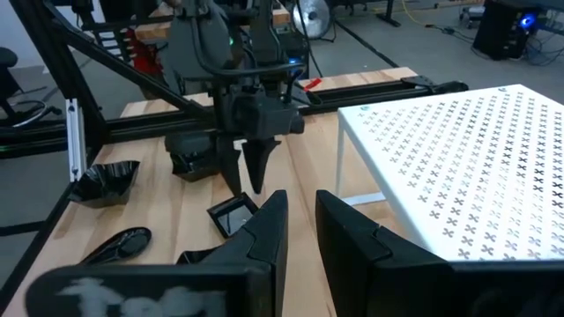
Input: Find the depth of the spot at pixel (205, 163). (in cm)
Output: The depth is 48.0 centimeters.
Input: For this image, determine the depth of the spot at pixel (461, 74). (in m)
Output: I'd estimate 2.766 meters.
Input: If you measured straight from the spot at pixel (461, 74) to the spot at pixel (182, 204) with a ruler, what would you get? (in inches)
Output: Roughly 123.3 inches.
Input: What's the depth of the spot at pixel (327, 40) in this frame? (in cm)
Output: 378.2 centimeters, roughly.
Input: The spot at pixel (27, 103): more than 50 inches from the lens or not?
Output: yes
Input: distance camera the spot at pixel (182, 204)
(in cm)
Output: Maybe 44.0 centimeters.
